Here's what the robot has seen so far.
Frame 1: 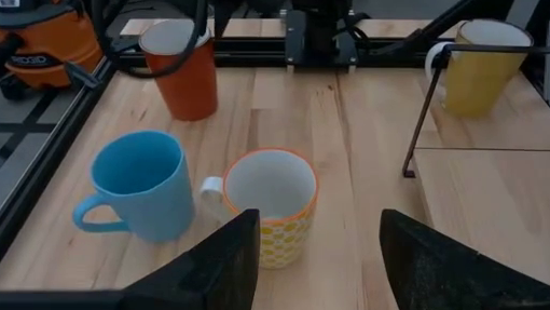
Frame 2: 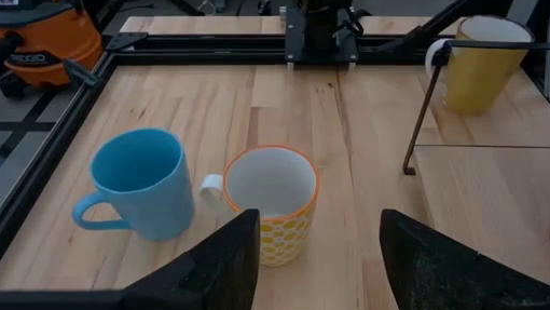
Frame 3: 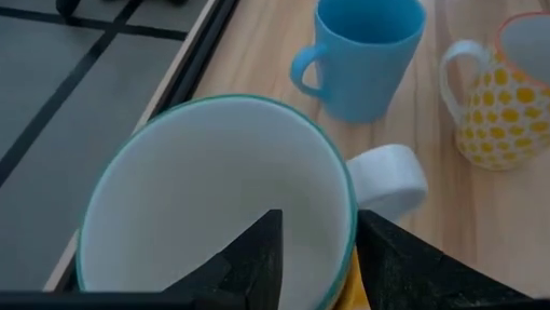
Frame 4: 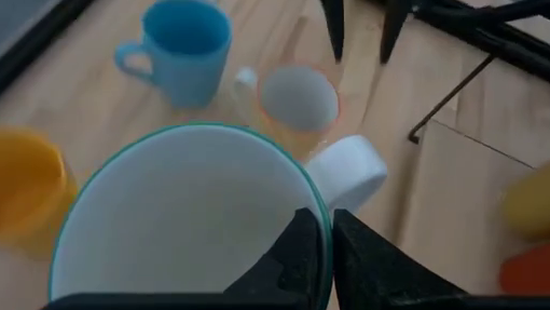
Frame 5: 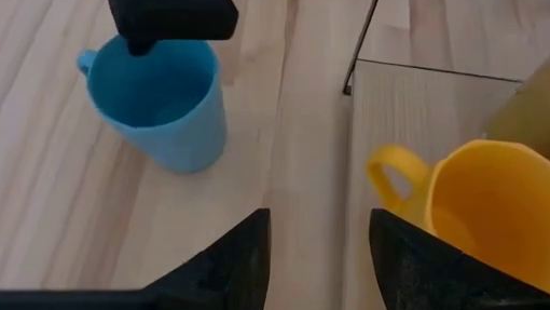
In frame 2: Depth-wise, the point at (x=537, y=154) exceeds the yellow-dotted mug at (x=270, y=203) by 5.8 cm.
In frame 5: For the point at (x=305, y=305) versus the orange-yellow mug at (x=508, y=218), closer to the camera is the orange-yellow mug at (x=508, y=218).
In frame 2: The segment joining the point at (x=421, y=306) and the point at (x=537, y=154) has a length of 42.8 cm.
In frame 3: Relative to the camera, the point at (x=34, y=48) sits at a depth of 182.2 cm.
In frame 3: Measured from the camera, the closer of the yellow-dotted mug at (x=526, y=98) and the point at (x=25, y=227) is the yellow-dotted mug at (x=526, y=98).
